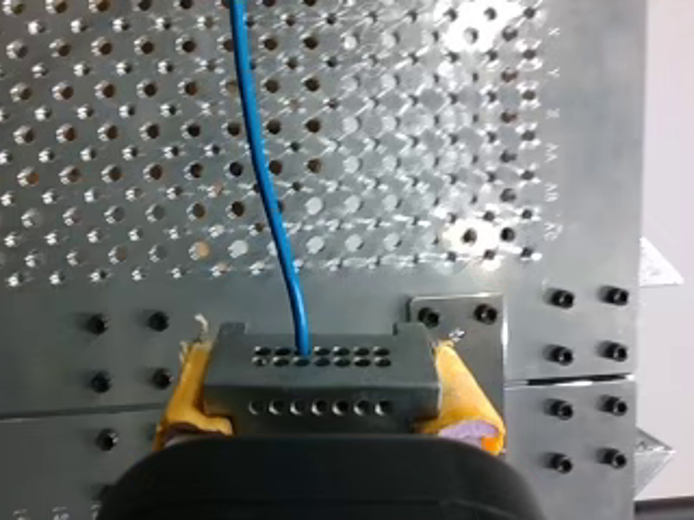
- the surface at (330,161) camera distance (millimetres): 331
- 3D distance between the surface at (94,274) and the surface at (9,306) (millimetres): 45
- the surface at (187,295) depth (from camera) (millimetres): 329
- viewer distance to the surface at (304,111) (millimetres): 327
